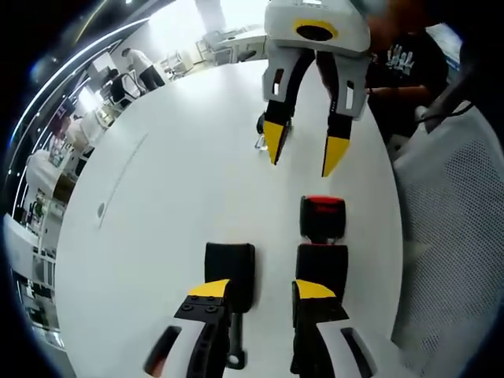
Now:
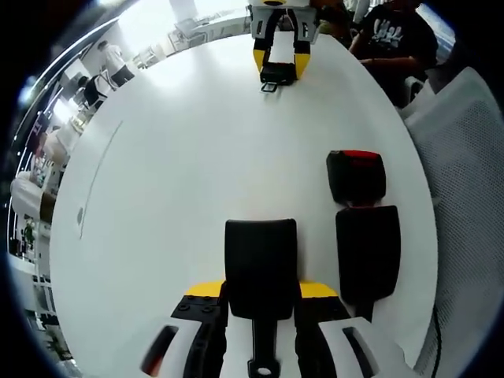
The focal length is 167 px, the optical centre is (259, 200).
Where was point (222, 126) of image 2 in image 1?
[229, 157]
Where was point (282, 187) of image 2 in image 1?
[263, 217]
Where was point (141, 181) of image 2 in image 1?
[158, 189]
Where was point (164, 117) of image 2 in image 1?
[184, 137]
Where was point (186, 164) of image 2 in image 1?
[195, 185]
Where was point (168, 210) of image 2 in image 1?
[176, 218]
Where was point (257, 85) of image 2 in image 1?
hidden
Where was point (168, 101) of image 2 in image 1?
[191, 121]
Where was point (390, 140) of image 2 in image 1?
[374, 185]
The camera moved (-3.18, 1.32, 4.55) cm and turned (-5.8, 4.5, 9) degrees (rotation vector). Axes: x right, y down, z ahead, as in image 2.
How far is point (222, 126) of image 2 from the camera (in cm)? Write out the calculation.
In image 1: (229, 157)
Lens distortion: too large to triangulate
Estimated depth ≈ 19.7 cm
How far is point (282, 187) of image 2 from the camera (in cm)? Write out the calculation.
In image 1: (263, 217)
Lens distortion: small
Corrected for the turn = (263, 217) rotated by (5.8, -4.5, -9) degrees = (251, 200)
Parallax in x = 251 - 282 = -31 px
Pixels from centre = 251 - 259 = -8 px
Depth = (focal length × move right - pixels from centre × move ahead) / parallax = (167 × (-3.18) - (-8) × 4.55) / (-31) = (-531.06 - (-36.4)) / (-31) = -494.66 / (-31) = 16.0 cm
